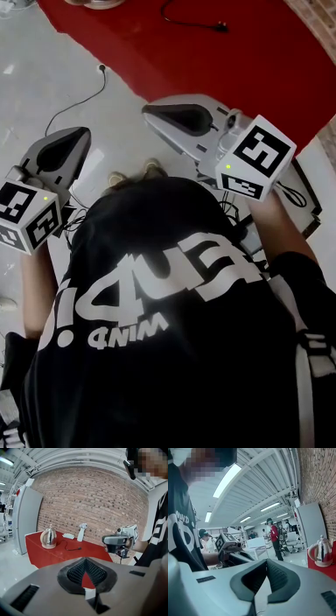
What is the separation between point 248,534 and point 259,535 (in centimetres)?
96.7

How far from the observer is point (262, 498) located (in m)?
2.750

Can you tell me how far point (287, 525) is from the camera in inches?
116.61

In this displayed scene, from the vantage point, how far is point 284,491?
2092mm

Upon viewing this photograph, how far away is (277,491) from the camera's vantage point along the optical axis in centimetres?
227.8

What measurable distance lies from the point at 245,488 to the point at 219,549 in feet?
8.129

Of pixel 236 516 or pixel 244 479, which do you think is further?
pixel 236 516

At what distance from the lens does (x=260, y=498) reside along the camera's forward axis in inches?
109.10

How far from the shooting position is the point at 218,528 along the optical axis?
4.643 m

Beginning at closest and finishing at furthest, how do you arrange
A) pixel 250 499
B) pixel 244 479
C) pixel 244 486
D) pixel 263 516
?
1. pixel 244 479
2. pixel 244 486
3. pixel 250 499
4. pixel 263 516

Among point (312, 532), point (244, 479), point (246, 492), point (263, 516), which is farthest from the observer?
point (263, 516)

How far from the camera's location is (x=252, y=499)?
2.781 metres

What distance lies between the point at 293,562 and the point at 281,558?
42.1 cm

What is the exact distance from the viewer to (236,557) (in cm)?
18.7

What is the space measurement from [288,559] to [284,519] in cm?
291.7

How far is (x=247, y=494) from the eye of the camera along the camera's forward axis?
233.2 centimetres

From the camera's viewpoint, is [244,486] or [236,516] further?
[236,516]

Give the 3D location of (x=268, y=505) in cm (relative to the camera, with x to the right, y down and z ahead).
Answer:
(96.2, -168.5, 335.2)

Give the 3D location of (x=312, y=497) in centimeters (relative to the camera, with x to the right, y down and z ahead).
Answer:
(156.1, -96.9, 87.8)

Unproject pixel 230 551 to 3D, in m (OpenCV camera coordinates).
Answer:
(-0.081, 0.070, 0.211)

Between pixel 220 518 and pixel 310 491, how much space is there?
4.888 metres

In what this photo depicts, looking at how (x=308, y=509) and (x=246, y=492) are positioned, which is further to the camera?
(x=246, y=492)

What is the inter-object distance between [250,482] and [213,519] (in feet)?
11.064
